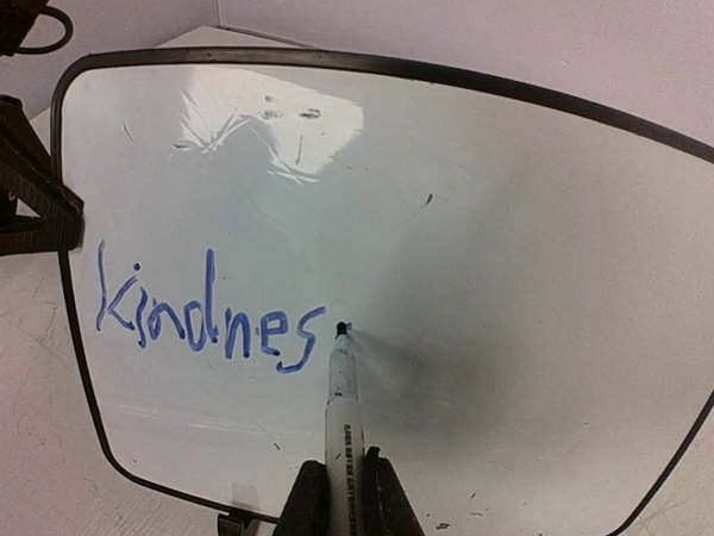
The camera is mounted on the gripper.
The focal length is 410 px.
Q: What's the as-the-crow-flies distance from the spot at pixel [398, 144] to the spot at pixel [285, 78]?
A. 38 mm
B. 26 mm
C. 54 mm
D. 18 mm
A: A
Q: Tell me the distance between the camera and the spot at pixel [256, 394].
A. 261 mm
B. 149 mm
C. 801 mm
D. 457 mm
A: B
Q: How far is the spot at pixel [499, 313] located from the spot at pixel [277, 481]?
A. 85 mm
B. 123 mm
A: B
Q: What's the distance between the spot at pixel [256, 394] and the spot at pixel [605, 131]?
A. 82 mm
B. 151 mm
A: B
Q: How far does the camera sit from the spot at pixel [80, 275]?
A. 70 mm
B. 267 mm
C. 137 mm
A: C
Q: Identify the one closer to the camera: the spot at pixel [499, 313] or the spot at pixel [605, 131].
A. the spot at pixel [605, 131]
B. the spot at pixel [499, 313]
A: A
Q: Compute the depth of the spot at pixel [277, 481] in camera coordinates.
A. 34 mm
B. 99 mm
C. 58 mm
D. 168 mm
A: D
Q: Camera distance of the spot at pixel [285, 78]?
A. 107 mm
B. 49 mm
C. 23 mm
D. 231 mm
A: A
